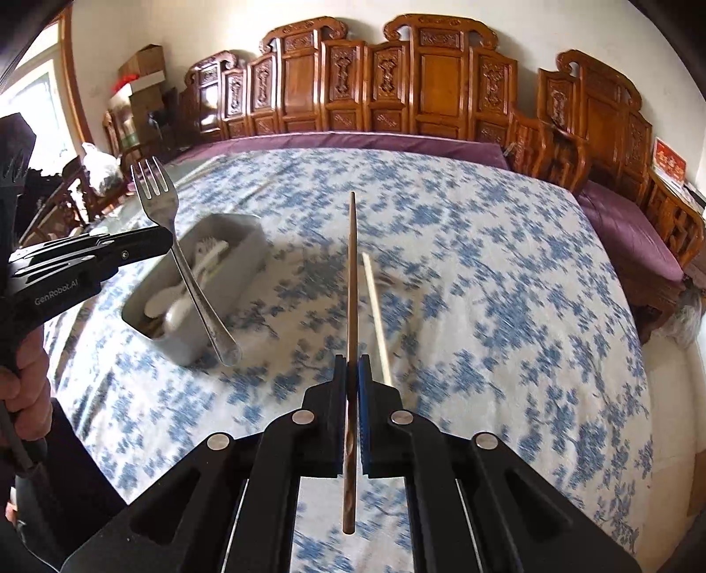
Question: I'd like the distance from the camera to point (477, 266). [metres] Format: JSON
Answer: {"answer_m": 0.318}

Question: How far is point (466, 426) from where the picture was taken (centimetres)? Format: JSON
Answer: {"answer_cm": 19.7}

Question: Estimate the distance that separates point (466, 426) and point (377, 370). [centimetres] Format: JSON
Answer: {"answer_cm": 9.5}

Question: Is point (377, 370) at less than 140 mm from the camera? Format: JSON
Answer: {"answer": false}

